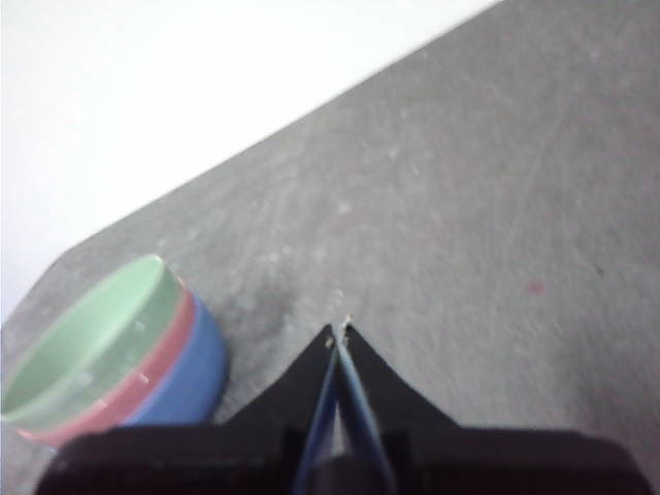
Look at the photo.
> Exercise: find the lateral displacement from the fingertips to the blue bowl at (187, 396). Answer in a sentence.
The arm's lateral step to align the jaws with the blue bowl at (187, 396) is 10.8 cm left.
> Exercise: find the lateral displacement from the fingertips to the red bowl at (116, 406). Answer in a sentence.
The arm's lateral step to align the jaws with the red bowl at (116, 406) is 14.3 cm left.
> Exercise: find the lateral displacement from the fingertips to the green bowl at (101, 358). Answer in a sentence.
The arm's lateral step to align the jaws with the green bowl at (101, 358) is 14.6 cm left.
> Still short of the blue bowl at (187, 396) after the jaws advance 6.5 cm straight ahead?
yes
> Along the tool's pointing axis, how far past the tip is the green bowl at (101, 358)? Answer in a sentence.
Projected onto the approach axis, the distance from the fingertips to the green bowl at (101, 358) comes to 12.9 cm.
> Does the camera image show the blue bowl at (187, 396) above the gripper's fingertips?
No.
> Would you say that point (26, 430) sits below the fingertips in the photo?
Yes.
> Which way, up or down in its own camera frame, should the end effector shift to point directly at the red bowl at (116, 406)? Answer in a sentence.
Seen from the hand camera, aiming at the red bowl at (116, 406) calls for a shift down.
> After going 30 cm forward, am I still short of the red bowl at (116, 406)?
no
